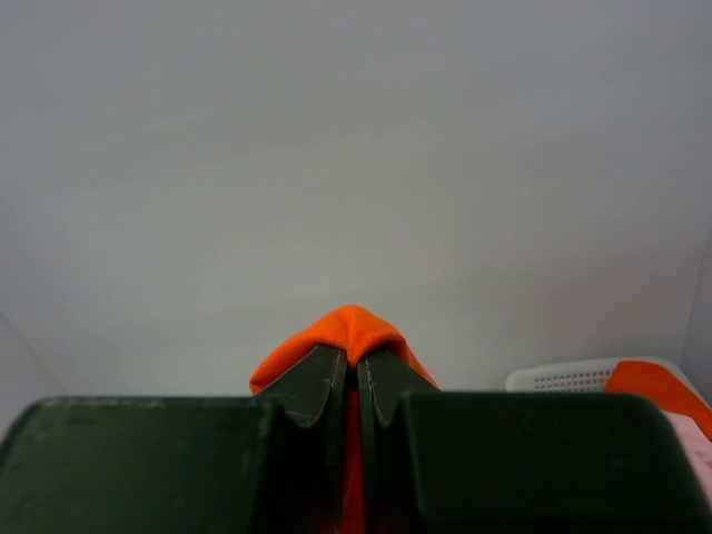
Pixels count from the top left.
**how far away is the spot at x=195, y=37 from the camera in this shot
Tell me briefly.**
From the lens, the spot at x=195, y=37 is about 21.0 in away.

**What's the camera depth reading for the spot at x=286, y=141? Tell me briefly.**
Looking through the camera, the spot at x=286, y=141 is about 23.5 in away.

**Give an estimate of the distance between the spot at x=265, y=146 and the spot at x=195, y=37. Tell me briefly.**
The 3D distance between the spot at x=265, y=146 and the spot at x=195, y=37 comes to 6.1 in.

